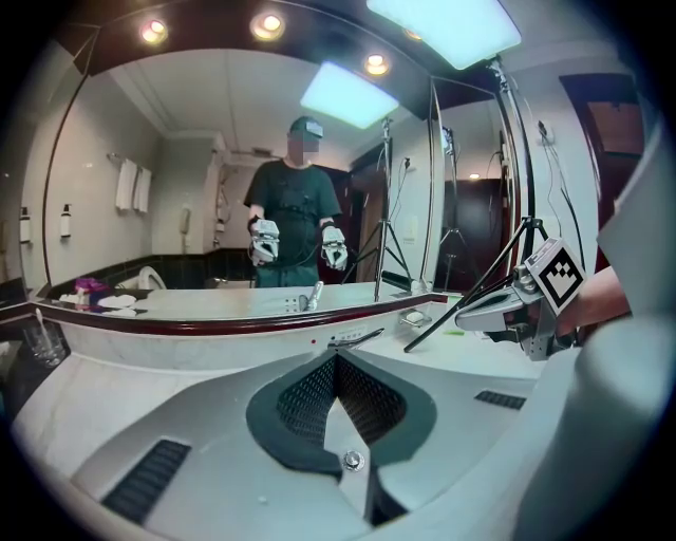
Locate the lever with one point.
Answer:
(356,341)

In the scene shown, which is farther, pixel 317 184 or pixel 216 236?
pixel 216 236

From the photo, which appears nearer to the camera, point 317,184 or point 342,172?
point 317,184

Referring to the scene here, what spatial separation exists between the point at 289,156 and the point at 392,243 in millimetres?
805

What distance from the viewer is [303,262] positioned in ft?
3.085

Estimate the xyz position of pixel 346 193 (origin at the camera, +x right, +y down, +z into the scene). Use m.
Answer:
(0.128, -0.887, 1.802)

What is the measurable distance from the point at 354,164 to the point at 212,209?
67.77 inches

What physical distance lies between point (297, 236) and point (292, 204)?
0.583ft

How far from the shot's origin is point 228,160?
55.37 inches

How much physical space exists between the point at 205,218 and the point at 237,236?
56.2cm

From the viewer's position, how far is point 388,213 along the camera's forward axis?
0.759 meters

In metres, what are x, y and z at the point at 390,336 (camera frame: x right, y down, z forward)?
(0.181, 0.230, 0.494)

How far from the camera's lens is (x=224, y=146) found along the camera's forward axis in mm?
1262

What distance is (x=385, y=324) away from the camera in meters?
0.471

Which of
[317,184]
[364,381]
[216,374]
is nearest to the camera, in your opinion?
[364,381]

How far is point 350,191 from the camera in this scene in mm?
1805

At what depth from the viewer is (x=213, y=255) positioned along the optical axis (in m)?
1.671

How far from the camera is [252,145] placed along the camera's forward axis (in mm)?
1461
